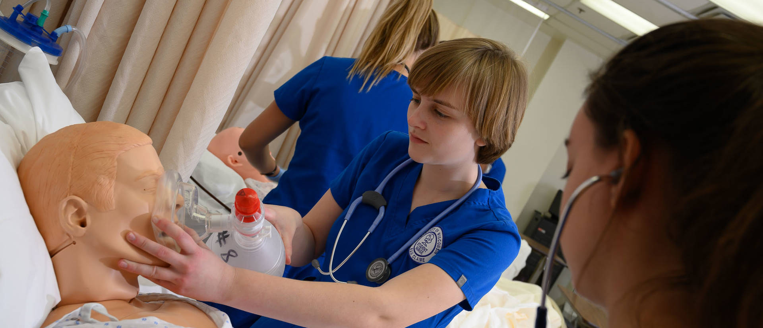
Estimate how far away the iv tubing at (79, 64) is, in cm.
143.4
